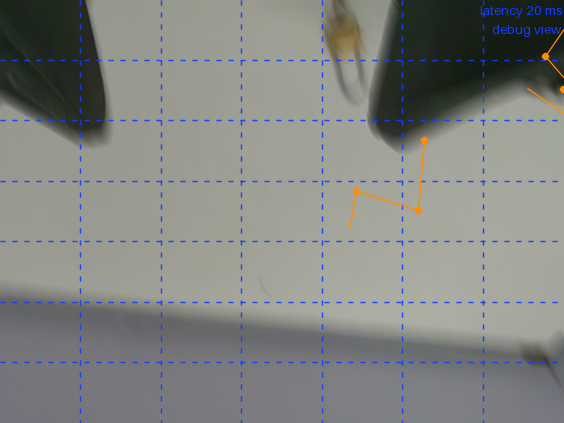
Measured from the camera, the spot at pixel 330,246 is 0.682 m away.
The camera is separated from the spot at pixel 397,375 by 0.828 m.
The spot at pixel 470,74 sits 0.096 m from the camera.
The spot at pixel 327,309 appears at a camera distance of 0.774 m.
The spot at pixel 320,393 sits 0.758 m from the camera.
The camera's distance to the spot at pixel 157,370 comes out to 0.695 m.
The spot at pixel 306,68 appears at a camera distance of 0.507 m.
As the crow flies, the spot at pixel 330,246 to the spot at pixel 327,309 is 0.132 m.
